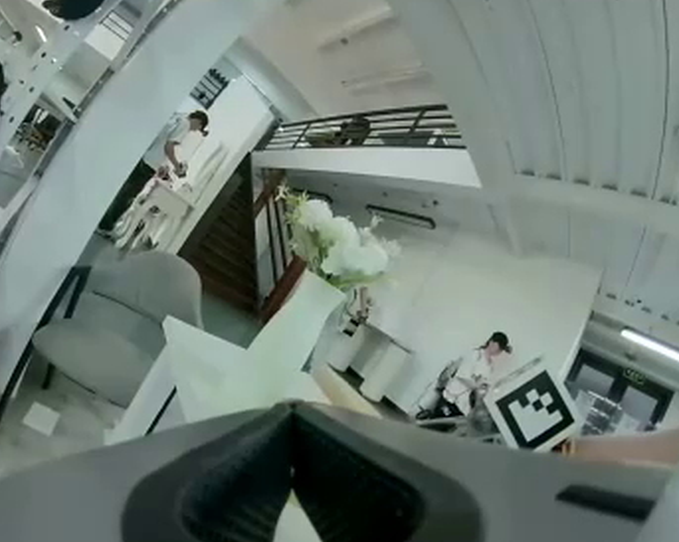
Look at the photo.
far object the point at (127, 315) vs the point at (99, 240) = point at (99, 240)
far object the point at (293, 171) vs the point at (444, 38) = point at (293, 171)
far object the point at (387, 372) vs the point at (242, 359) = point at (387, 372)
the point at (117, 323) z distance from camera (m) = 0.93
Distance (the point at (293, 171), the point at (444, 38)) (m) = 3.59
